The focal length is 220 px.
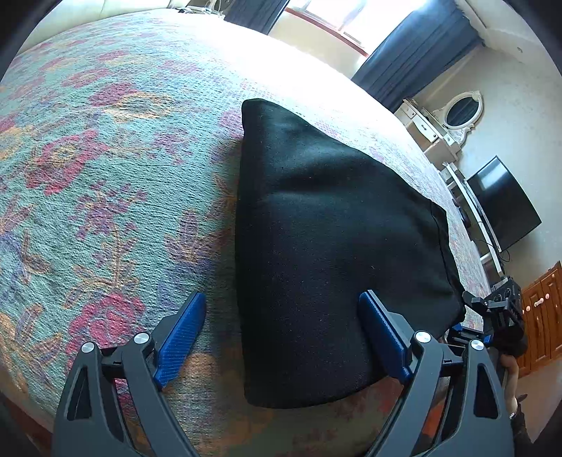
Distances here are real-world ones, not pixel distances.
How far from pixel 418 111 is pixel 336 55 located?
1.30 meters

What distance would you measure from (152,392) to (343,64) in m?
3.31

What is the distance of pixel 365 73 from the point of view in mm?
2125

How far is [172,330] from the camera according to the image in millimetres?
78

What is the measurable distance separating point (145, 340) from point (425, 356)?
110 mm

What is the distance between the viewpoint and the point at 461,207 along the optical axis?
1.50 metres

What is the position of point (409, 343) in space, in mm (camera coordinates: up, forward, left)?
(-46, 72, -56)

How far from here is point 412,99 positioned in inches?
85.48

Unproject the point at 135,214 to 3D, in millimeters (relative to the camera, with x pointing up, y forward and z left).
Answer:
(13, 112, 87)

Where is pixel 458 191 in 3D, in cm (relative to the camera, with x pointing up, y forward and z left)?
(41.7, 149.7, -170.7)

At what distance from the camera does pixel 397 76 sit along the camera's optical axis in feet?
6.62

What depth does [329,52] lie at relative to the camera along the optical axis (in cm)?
204.4

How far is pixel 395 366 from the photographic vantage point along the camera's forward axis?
7.0 centimetres

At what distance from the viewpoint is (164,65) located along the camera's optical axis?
0.663 ft

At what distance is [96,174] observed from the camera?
0.341ft
